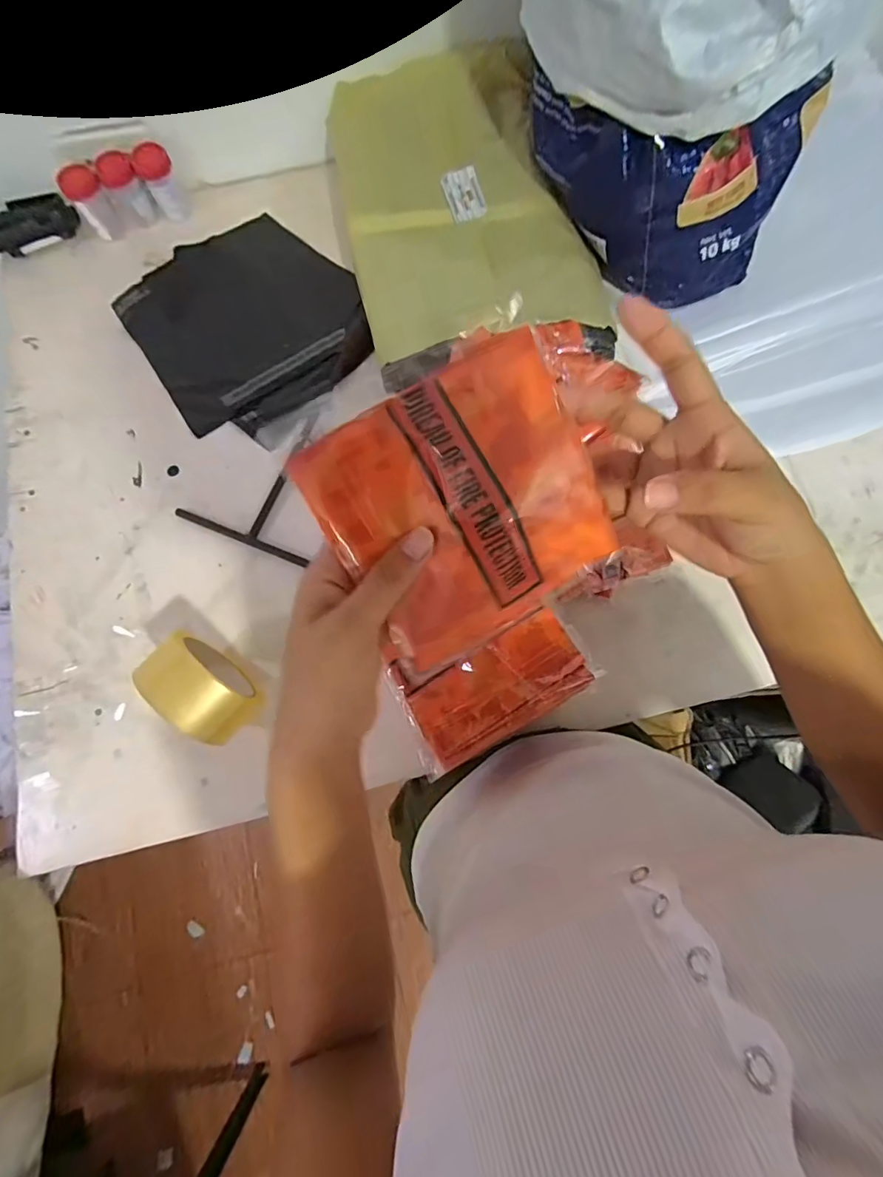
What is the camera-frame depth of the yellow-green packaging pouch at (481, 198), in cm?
54.1
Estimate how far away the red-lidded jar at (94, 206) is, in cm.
58.6
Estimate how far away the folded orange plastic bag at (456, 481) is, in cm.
22.5
